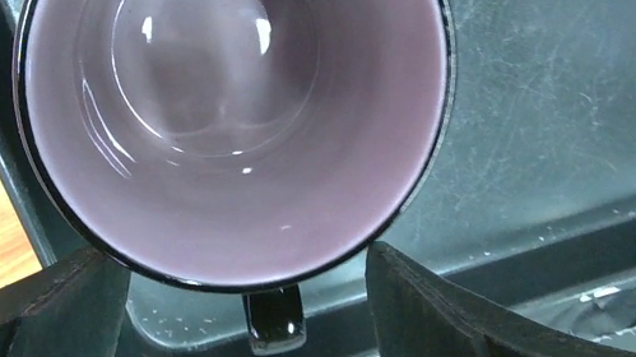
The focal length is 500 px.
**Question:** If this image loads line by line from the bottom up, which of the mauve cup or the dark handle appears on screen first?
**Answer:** The dark handle.

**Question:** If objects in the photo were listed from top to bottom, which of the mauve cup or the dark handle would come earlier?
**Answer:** The mauve cup.

